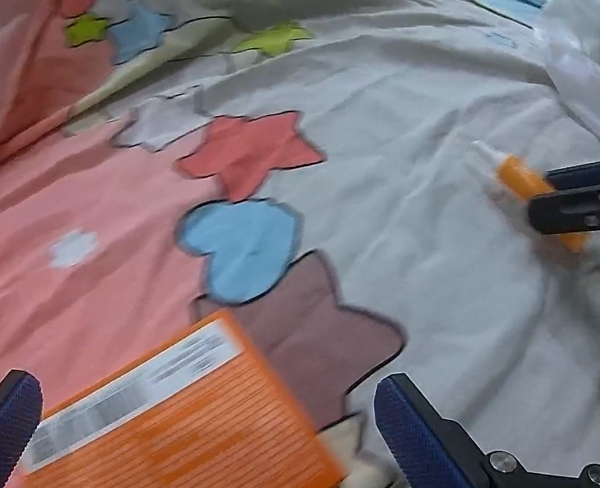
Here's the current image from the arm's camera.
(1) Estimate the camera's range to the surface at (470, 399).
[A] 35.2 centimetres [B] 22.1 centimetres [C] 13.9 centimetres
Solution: [C] 13.9 centimetres
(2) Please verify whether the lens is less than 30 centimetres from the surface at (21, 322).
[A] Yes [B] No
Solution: [A] Yes
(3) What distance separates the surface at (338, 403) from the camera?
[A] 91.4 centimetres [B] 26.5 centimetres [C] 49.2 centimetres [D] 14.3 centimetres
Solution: [D] 14.3 centimetres
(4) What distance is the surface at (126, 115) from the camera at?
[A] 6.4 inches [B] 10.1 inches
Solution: [B] 10.1 inches
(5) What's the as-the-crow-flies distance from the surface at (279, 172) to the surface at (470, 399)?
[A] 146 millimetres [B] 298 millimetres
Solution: [A] 146 millimetres
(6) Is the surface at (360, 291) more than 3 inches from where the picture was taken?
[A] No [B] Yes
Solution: [B] Yes
